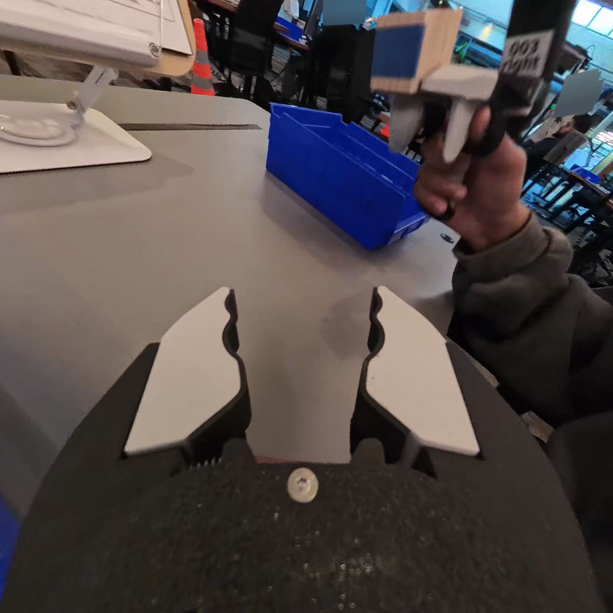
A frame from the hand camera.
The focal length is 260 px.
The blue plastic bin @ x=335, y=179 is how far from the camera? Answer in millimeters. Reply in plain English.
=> Close to 402 millimeters.
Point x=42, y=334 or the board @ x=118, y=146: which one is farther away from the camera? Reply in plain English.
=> It would be the board @ x=118, y=146.
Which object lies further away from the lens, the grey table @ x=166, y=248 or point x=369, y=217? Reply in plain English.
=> Point x=369, y=217 lies farther out.
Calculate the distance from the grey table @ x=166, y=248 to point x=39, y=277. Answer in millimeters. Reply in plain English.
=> I'd say 104 millimeters.
